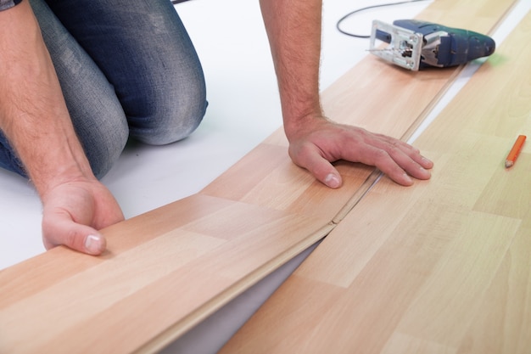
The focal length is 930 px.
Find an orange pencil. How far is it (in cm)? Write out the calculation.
Position in the image: (515, 151)
Edges: (506, 167), (523, 135)
Size in pixels = sqrt((523 - 506)^2 + (167 - 135)^2) = 36 px
Physical size ≈ 4.7 cm
Distance = focal length * physical size / size in pixels = 930 * 4.7 / 36 = 121.4 cm
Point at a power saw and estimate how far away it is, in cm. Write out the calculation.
Position in the image: (427, 43)
Edges: (371, 40), (494, 48)
Size in pixels = sqrt((494 - 371)^2 + (48 - 40)^2) = 123 px
Physical size ≈ 20.5 cm
Distance = focal length * physical size / size in pixels = 930 * 20.5 / 123 = 155.0 cm
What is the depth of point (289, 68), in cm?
126.2
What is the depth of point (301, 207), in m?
1.145
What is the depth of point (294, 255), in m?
1.033
